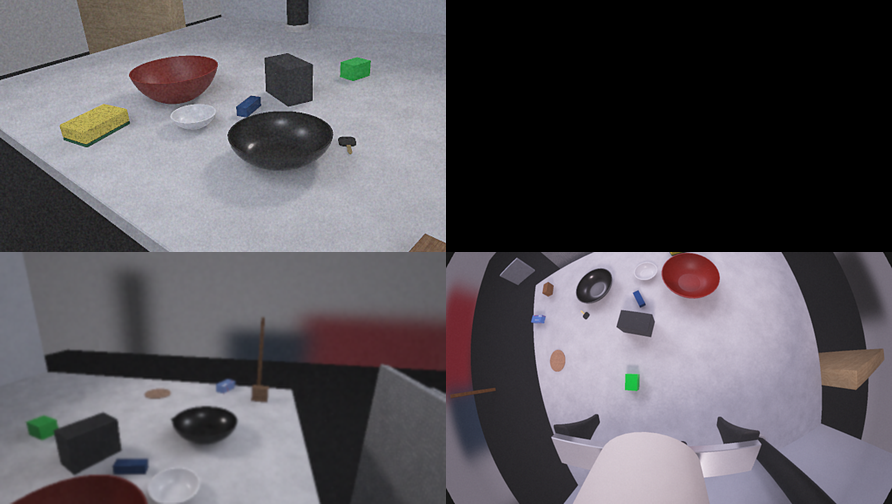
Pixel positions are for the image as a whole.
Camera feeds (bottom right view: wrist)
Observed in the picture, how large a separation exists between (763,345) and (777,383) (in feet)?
0.523

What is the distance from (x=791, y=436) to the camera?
0.498 m

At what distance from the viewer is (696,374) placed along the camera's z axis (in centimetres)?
48.9

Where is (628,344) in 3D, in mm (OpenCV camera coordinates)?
(-134, -111, 487)

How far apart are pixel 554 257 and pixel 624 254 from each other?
0.607m

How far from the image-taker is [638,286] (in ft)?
1.555

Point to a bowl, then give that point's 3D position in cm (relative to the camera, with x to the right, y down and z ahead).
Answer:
(690, 275), at (7.8, -36.4, 46.4)

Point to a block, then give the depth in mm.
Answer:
(636,323), 409 mm

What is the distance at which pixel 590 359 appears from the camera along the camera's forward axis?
1.616 feet

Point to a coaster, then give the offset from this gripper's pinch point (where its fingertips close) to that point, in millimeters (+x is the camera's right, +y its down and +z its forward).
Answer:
(557,360), offset (-422, -103, 366)

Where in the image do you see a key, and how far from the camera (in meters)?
(585, 315), 0.480 meters

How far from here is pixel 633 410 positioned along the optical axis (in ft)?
1.643

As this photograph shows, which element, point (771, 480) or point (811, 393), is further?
point (811, 393)

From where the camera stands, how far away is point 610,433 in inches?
19.99

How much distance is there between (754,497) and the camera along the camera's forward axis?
32.6 cm

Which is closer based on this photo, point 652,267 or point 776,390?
point 652,267

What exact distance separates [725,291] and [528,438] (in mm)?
2721

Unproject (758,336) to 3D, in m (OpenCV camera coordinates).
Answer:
(0.324, -0.150, 0.477)

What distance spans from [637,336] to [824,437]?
35.18 inches

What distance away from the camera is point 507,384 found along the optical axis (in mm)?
1417
